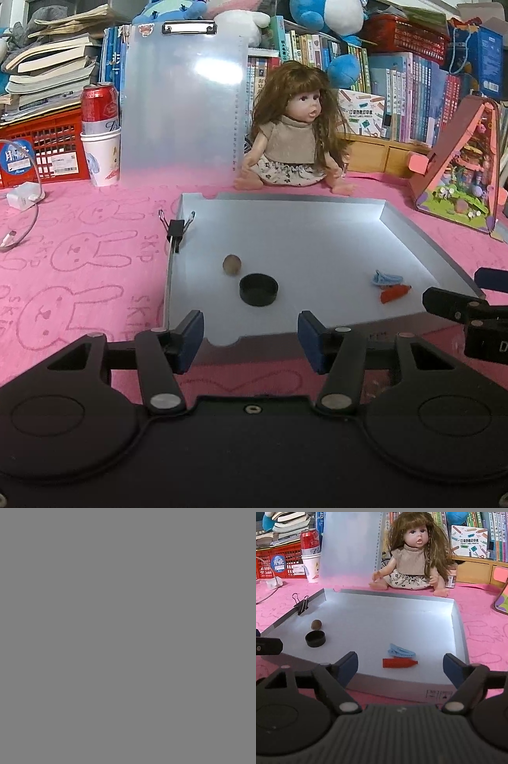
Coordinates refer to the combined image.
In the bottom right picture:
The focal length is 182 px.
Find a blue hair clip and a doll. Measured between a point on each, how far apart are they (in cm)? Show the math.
Blue hair clip: pixel (401, 652), depth ≈ 24.6 cm
Doll: pixel (416, 559), depth ≈ 48.4 cm
Difference in the image plane ≈ 20.5 cm
Depth difference = 48.4 - 24.6 = 23.8 cm
Straight-line distance = √(difference in the image plane² + depth difference²) = √(20.5² + 23.8²) = 31.4 cm
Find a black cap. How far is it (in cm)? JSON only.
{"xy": [315, 639], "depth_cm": 26.5}
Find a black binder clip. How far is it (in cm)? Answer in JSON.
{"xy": [301, 605], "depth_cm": 32.2}
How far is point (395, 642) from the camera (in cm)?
28.1
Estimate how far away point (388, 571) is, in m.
0.51
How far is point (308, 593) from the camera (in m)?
0.47
